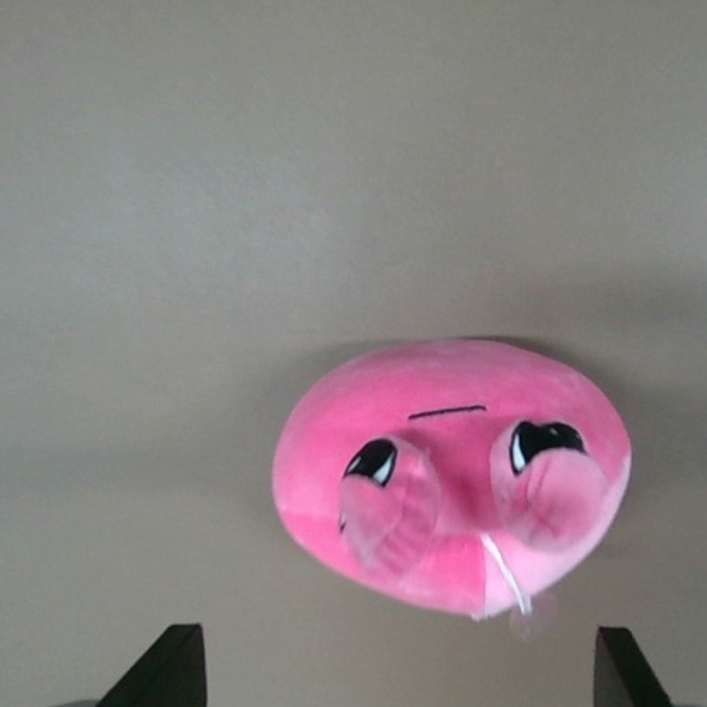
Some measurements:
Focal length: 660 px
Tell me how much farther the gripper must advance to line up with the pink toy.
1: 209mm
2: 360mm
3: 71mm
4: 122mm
4
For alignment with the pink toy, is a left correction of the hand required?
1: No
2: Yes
1
